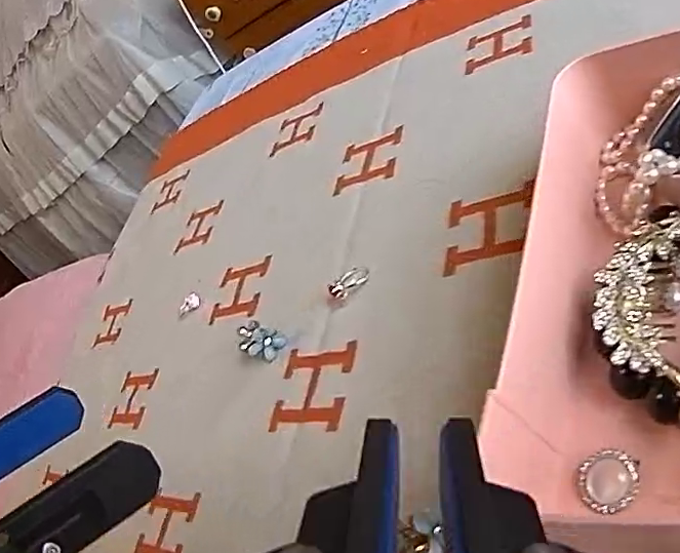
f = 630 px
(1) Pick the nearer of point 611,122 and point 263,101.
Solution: Point 611,122.
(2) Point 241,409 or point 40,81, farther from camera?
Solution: Point 40,81.
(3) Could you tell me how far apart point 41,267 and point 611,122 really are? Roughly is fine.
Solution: 243 cm.
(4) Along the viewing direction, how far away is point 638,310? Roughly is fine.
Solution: 17 cm.
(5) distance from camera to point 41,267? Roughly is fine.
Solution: 229 cm.
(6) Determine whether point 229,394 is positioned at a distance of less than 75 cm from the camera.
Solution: Yes.
